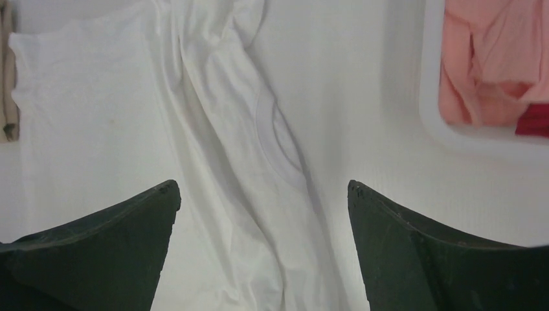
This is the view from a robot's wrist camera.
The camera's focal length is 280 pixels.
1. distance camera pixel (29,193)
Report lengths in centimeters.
42.2 centimeters
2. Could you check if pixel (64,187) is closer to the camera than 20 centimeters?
no
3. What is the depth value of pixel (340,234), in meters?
0.320 meters
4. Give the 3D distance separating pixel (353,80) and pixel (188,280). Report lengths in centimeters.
32.5 centimeters
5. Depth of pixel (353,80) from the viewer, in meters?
0.328 meters
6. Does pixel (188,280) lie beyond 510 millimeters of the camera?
no
